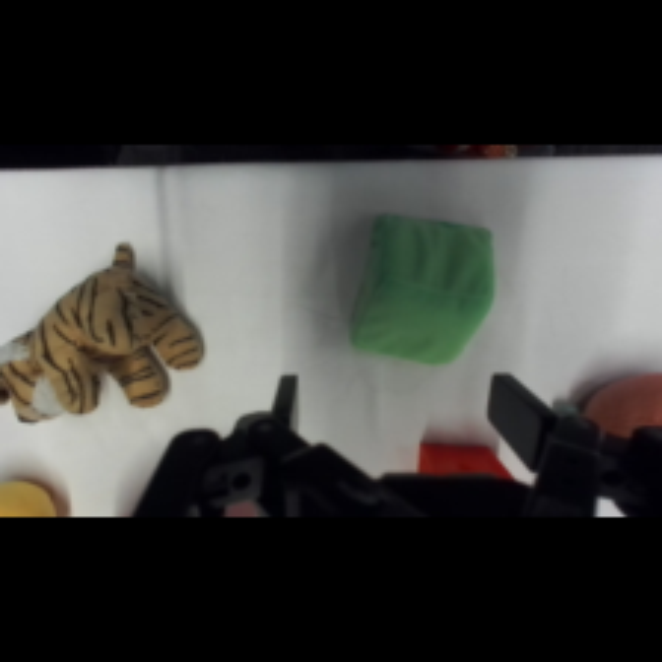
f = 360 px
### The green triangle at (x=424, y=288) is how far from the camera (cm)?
22.2 cm

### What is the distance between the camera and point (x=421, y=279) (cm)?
22.2 cm

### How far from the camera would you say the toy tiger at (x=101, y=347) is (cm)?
22.3 cm

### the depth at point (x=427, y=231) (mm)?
230 mm

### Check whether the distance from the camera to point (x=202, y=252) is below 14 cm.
No

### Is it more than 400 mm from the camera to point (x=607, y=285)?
No

